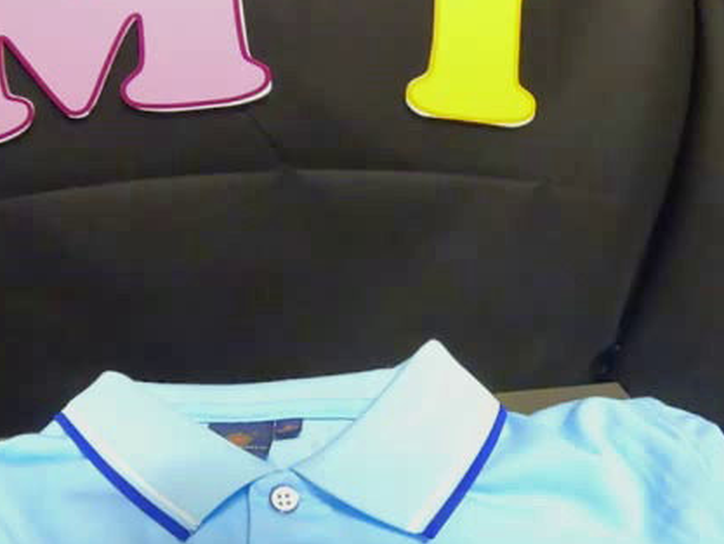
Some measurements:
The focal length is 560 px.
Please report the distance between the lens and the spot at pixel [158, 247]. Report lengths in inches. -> About 30.3 in
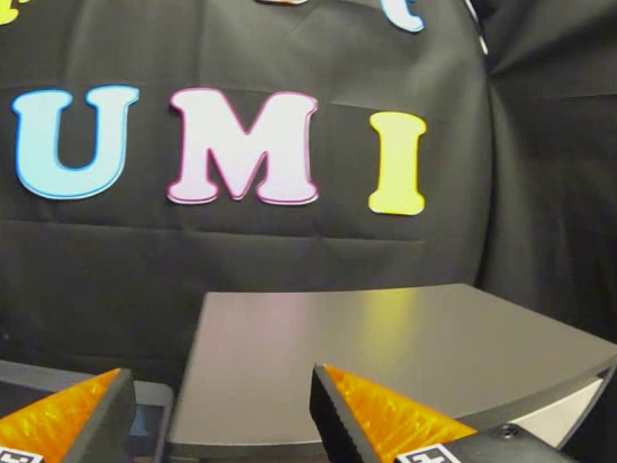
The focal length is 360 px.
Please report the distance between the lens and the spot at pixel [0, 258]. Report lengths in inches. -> About 32.2 in
